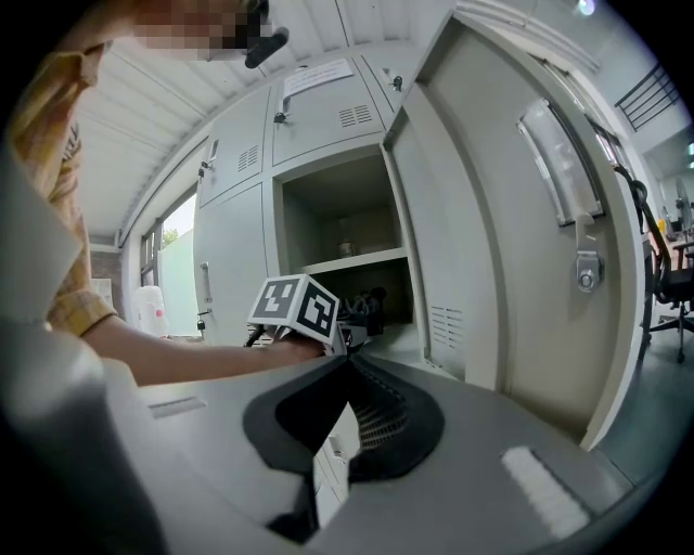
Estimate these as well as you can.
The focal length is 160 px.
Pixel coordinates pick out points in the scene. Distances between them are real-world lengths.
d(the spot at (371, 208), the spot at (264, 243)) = 0.449 m.
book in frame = No.
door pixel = (488, 218)
